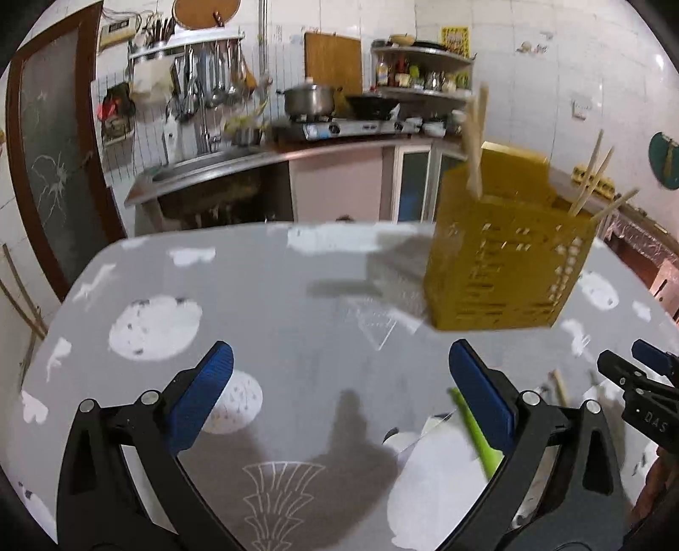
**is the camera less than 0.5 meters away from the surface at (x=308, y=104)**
No.

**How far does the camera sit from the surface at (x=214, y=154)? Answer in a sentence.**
In this image, the depth of the surface at (x=214, y=154) is roughly 1.035 meters.

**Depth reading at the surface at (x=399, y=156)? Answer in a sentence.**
From where the picture was taken, the surface at (x=399, y=156) is about 1.247 meters away.

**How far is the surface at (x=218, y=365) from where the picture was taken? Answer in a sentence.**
The z-distance from the camera to the surface at (x=218, y=365) is 0.092 meters.

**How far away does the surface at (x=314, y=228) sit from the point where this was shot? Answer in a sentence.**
The surface at (x=314, y=228) has a depth from the camera of 0.368 meters.

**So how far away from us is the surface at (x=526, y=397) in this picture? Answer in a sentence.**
The camera depth at the surface at (x=526, y=397) is 0.060 meters.

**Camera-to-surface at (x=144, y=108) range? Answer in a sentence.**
The surface at (x=144, y=108) sits 0.828 meters from the camera.

